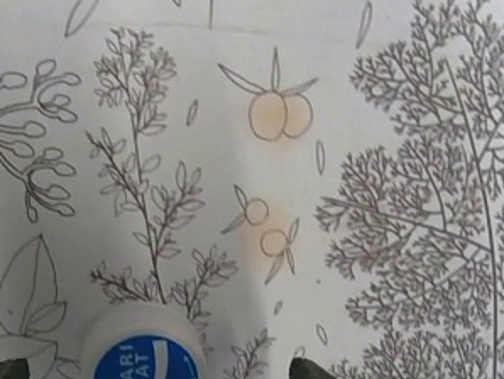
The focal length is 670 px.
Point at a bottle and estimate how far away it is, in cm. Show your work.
Location: (141, 361)
Endpoints: (82, 368), (205, 368)
Size in the image = 205 − 82 = 123 px
True size ≈ 2.9 cm
Distance = focal length × true size / size in the image = 670 × 2.9 / 123 = 15.8 cm
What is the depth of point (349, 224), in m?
0.163
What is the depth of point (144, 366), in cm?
15.4
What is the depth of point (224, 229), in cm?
16.1
